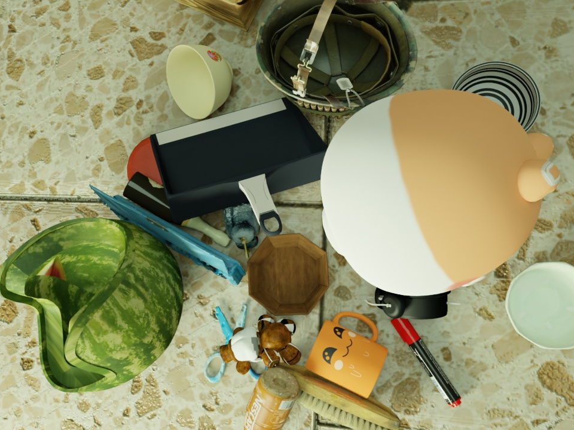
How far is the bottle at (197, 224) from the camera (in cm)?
87.6
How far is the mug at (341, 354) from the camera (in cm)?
80.1
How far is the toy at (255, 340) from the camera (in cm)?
82.4
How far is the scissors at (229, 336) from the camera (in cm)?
86.3
